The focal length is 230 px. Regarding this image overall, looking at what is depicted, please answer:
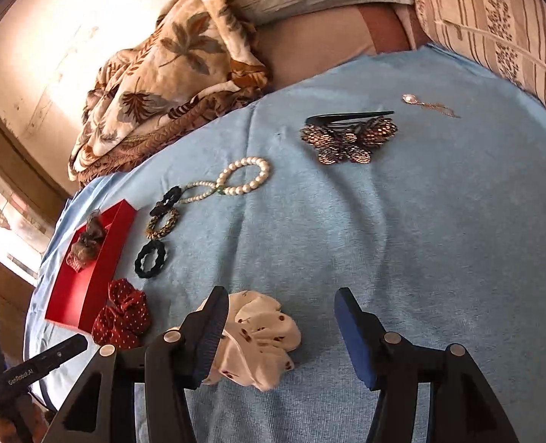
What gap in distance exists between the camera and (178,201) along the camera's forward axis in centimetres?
31.7

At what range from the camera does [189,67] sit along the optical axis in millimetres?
391

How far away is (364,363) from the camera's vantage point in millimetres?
69

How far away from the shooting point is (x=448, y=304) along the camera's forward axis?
10.9cm

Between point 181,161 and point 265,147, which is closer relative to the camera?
point 265,147

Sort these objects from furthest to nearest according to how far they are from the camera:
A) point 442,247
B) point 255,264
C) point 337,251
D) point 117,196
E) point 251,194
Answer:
1. point 117,196
2. point 251,194
3. point 255,264
4. point 337,251
5. point 442,247

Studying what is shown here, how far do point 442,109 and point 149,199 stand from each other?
0.468 meters

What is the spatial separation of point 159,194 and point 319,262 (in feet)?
1.015

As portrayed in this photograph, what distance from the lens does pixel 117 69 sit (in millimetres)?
550

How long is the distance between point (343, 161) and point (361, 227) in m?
0.083

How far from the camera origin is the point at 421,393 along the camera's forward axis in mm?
86

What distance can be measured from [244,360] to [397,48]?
0.612m

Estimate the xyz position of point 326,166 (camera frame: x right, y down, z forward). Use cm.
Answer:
(5.4, -5.6, 22.9)

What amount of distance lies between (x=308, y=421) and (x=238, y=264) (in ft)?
0.470

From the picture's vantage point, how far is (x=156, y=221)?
0.314 metres

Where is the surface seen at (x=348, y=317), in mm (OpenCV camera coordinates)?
(33, 42, 92)

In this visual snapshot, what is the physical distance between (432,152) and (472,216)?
3.19 inches

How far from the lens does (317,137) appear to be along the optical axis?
0.735 ft

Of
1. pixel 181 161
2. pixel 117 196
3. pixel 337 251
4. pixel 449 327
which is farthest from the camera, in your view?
pixel 117 196

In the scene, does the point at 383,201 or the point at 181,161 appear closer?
the point at 383,201

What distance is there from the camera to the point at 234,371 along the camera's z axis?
3.98 inches

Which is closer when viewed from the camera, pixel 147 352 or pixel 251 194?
pixel 147 352

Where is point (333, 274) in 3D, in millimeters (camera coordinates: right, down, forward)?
(43, 38, 160)
